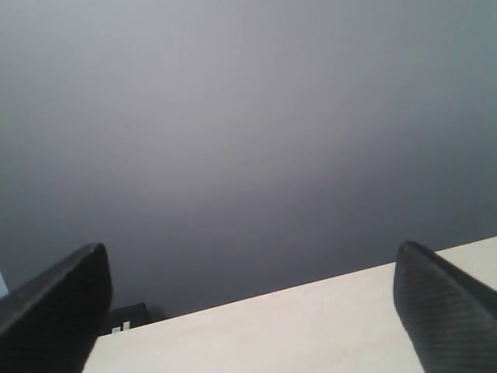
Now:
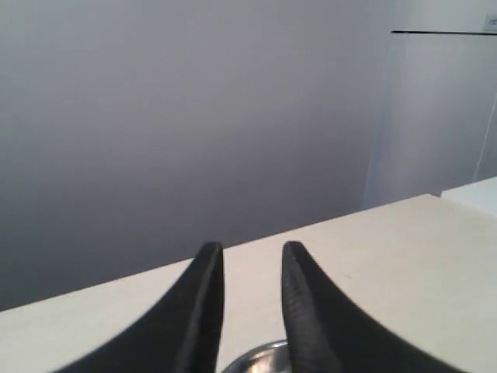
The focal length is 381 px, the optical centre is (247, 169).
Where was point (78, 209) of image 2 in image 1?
[224, 219]
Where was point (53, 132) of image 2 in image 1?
[203, 154]
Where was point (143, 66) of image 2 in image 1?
[277, 87]
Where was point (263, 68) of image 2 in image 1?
[398, 74]
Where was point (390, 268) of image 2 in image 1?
out of view
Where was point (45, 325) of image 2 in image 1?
[212, 331]
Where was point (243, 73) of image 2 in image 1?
[376, 81]
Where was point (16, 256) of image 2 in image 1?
[177, 258]
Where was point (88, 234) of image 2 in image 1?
[232, 241]
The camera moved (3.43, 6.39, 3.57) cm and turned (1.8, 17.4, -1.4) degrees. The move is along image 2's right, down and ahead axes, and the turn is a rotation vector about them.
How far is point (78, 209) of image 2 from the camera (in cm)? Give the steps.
Match in image 1: (224, 219)
Lens distortion: small
Corrected for the turn = (224, 219) rotated by (-1.8, -17.4, 1.4) degrees = (100, 233)
Parallax in y = 233 - 209 = 24 px
Pixels from centre = 233 - 169 = 64 px
Depth = (focal length × move down - pixels from centre × move ahead) / parallax = (381 × 6.39 - 64 × 3.57) / 24 = (2434.59 - 228.48) / 24 = 2206.11 / 24 = 91.9 cm
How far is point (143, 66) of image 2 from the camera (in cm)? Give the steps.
Match in image 1: (277, 87)
Lens distortion: small
Corrected for the turn = (277, 87) rotated by (-1.8, -17.4, 1.4) degrees = (162, 97)
Parallax in y = 97 - 66 = 31 px
Pixels from centre = 97 - 169 = -72 px
Depth = (focal length × move down - pixels from centre × move ahead) / parallax = (381 × 6.39 - (-72) × 3.57) / 31 = (2434.59 - (-257.04)) / 31 = 2691.63 / 31 = 86.8 cm
